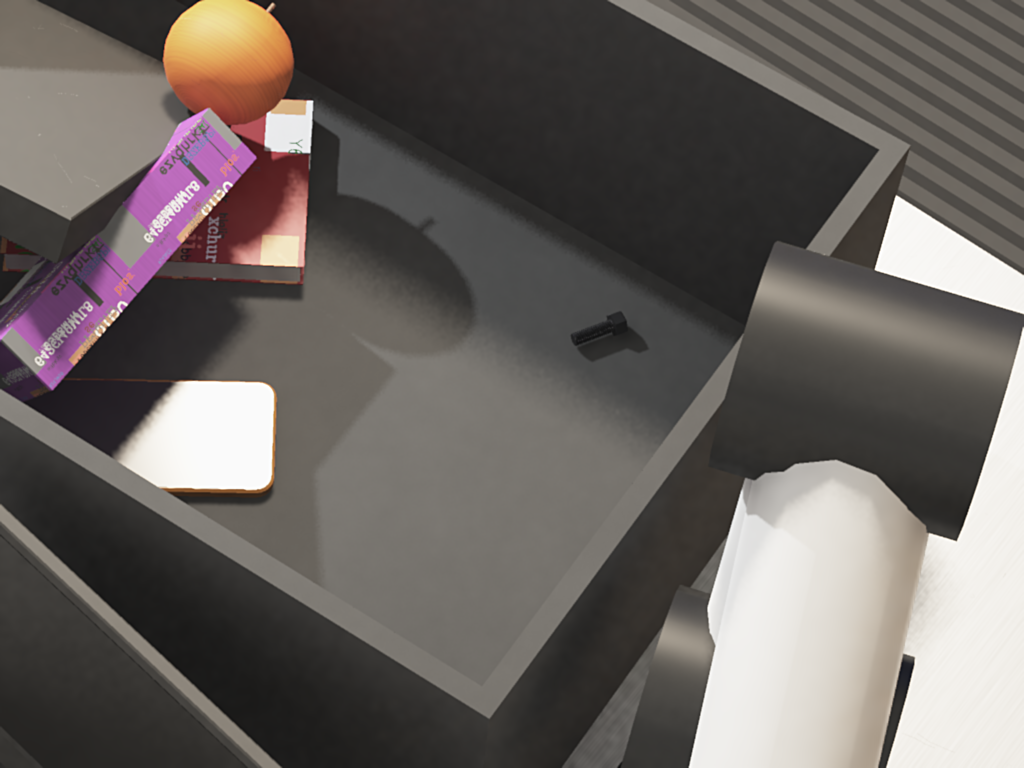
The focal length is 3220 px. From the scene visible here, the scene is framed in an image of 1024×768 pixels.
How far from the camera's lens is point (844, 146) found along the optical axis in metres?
1.69

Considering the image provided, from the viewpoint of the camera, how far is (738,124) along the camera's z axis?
1726mm

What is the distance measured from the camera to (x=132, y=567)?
1.60 m

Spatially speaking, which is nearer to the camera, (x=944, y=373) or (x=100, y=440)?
(x=944, y=373)

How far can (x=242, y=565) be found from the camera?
1521 mm

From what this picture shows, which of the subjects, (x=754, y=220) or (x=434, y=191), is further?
(x=434, y=191)

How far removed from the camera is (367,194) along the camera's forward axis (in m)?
1.90

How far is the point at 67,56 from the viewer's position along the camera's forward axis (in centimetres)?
184.6

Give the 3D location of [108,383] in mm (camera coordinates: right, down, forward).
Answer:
(-227, 0, 1812)

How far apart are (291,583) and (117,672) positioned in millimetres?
98

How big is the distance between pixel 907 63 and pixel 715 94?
1.23 m

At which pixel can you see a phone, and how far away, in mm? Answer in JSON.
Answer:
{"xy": [175, 430], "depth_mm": 1799}

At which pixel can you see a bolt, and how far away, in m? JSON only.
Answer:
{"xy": [601, 329], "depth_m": 1.850}

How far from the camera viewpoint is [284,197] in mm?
1872

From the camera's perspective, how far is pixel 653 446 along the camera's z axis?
1822 millimetres

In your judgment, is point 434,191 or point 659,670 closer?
point 659,670

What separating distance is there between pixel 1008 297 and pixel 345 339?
392 mm

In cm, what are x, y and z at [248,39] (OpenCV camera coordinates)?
(-14.7, -19.2, 179.5)

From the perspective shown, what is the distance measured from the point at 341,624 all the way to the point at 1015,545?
1.541 feet
